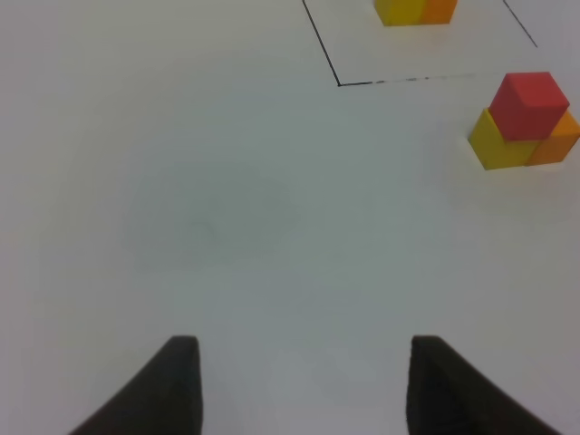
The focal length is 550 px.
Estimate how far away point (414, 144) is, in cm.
49.6
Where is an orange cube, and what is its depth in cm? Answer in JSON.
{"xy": [555, 149], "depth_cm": 47.3}
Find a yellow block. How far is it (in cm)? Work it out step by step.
Location: (496, 153)
Endpoints: (473, 130), (524, 162)
Size in pixels = √((524 - 473)² + (162 - 130)²) = 60 px
True size ≈ 5.2 cm
Distance from the camera = focal length × true size / size in pixels = 550 × 5.2 / 60 = 47.7 cm
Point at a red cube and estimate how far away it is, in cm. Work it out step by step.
Location: (528, 106)
Endpoints: (489, 107), (568, 105)
Size in pixels = √((568 - 489)² + (107 - 105)²) = 79 px
True size ≈ 6.1 cm
Distance from the camera = focal length × true size / size in pixels = 550 × 6.1 / 79 = 42.5 cm
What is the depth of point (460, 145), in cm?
49.8
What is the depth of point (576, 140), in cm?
47.1
